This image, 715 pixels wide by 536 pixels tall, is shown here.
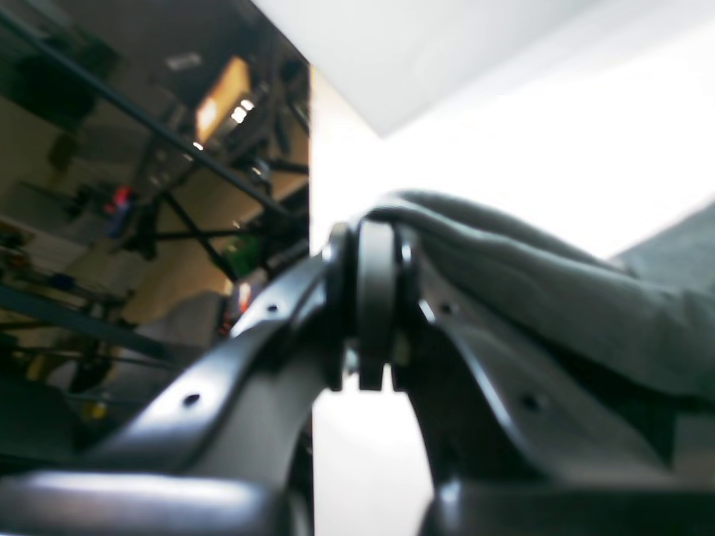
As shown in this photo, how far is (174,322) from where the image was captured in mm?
704

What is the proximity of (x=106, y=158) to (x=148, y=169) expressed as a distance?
3.216 metres

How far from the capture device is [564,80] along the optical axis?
0.524 meters

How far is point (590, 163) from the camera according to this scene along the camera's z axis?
449 millimetres

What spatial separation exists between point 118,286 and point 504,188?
3.835 m

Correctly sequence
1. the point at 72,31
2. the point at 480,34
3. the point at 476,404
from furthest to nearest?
the point at 72,31 > the point at 480,34 > the point at 476,404

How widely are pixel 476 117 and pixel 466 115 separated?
23mm

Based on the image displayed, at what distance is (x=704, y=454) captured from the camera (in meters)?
0.286

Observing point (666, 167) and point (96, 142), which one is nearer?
point (666, 167)

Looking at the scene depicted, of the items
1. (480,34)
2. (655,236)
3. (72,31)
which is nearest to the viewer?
(655,236)

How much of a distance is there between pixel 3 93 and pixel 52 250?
1.448 meters

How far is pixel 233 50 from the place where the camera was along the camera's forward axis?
3.305 ft

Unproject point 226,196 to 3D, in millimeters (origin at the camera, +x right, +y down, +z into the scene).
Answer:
(-818, -450, 2550)

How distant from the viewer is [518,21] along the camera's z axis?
564mm

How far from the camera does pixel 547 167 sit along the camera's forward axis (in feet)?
1.594

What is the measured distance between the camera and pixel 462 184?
22.19 inches

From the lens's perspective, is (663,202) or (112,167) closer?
(663,202)

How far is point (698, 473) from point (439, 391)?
331 mm

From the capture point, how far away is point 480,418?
6.4 centimetres

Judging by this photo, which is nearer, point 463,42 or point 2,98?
point 463,42

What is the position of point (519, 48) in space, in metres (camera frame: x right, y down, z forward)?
(0.239, -0.325, 0.594)

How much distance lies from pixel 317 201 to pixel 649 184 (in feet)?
1.783

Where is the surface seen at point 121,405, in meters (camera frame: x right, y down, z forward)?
(-0.411, 0.240, 0.705)
